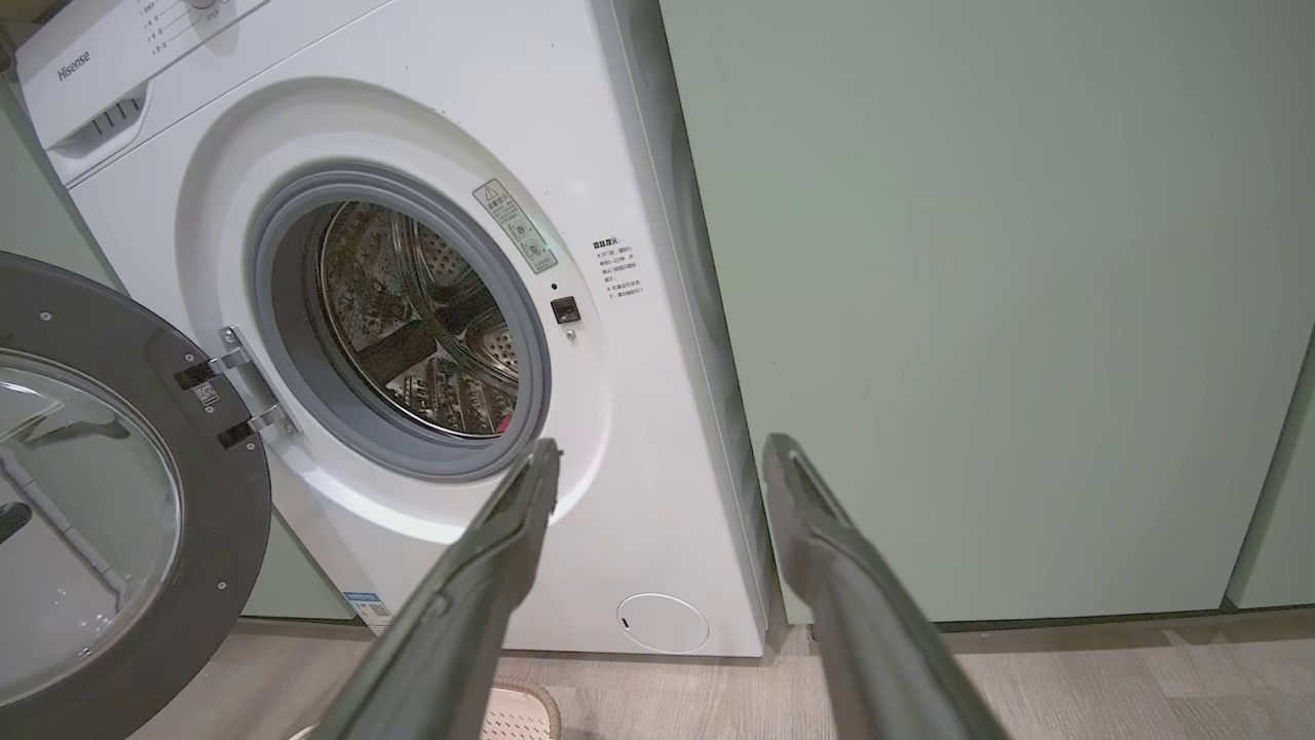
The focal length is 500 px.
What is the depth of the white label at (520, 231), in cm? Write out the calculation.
Physical span ≈ 8.4 cm
Edge pixels: (483, 184), (549, 268)
Span in pixels = sqrt((549 - 483)^2 + (268 - 184)^2) = 107 px
Distance from the camera = focal length * physical span / span in pixels = 500 * 8.4 / 107 = 39.3 cm
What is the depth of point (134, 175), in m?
0.455
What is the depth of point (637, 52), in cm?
34.5
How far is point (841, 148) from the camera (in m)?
0.339
